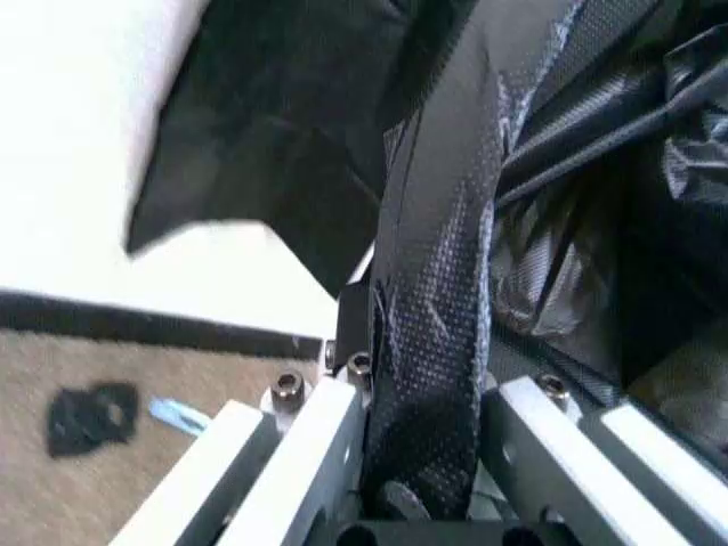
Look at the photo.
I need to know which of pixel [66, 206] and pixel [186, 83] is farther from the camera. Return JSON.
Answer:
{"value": "pixel [66, 206]"}
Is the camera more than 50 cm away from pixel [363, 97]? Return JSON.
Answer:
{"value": false}
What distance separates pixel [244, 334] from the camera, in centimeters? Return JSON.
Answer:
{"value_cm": 57}
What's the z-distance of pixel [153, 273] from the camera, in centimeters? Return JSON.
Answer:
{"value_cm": 43}
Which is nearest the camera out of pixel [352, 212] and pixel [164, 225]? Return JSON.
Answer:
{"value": "pixel [164, 225]"}
